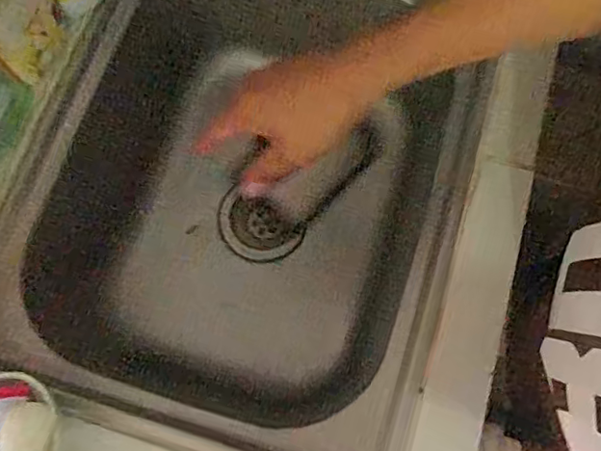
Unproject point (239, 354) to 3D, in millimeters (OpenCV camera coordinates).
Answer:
(-70, 149, 662)

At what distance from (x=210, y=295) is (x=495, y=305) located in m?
0.331

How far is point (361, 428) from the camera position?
0.471m

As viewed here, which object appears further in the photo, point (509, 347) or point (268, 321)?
point (268, 321)

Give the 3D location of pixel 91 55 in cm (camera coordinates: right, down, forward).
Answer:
(-20.9, -17.1, 56.9)

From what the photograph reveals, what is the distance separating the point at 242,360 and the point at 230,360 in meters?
0.013

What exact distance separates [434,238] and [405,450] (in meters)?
0.187

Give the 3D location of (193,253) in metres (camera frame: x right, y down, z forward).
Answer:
(-0.128, 0.034, 0.684)

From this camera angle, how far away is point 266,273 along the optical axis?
697mm

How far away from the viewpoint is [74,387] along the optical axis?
0.465 meters

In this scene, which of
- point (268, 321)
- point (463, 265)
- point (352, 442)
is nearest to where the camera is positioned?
point (352, 442)

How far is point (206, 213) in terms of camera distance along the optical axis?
0.698 m

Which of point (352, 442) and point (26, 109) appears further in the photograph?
point (26, 109)

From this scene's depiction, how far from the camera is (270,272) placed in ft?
2.289

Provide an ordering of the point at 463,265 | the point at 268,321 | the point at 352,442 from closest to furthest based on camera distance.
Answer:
the point at 352,442 → the point at 463,265 → the point at 268,321

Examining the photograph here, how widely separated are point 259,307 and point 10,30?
38.8 centimetres

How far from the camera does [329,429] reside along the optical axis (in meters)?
0.470

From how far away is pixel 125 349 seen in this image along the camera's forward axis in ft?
2.021

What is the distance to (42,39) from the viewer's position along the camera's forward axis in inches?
20.01

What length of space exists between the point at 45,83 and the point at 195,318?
0.299m

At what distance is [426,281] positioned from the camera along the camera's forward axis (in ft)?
1.705

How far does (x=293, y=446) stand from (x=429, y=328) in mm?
155

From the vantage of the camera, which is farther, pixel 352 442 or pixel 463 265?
pixel 463 265
